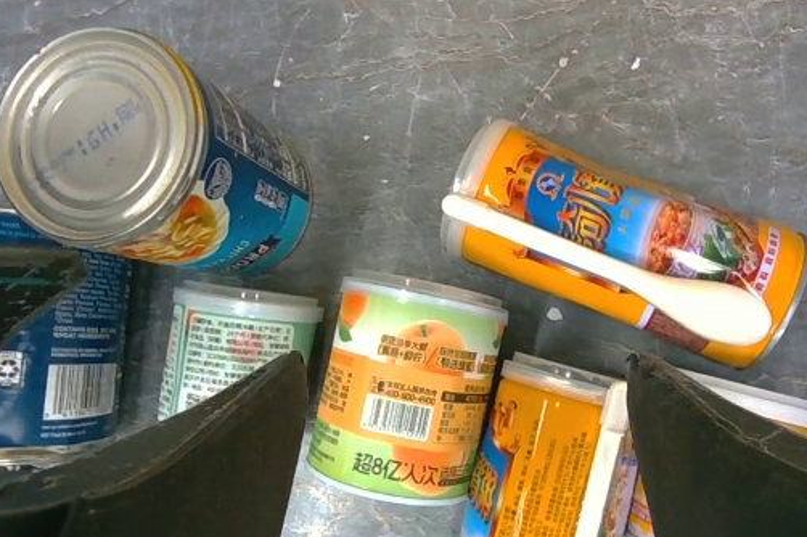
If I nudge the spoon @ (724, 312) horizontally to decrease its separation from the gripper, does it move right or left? Left
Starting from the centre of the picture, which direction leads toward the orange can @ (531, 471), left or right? Right
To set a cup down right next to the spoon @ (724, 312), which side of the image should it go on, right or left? Right
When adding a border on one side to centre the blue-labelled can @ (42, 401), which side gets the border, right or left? Left
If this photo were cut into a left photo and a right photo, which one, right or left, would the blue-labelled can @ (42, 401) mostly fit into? Left
